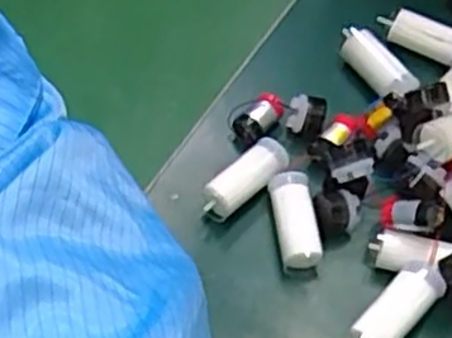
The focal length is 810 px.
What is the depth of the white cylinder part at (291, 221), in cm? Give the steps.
Endpoints: (285, 171), (305, 271)
Physical size ≈ 5.3 cm
Size in pixels = √((305 - 285)² + (271 - 171)²) = 102 px
Depth = focal length · physical size / size in pixels = 810 · 5.3 / 102 = 42.1 cm
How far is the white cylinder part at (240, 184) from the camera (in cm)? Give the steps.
Endpoints: (203, 214), (283, 146)
Physical size ≈ 5.5 cm
Size in pixels = √((283 - 203)² + (214 - 146)²) = 105 px
Depth = focal length · physical size / size in pixels = 810 · 5.5 / 105 = 42.4 cm
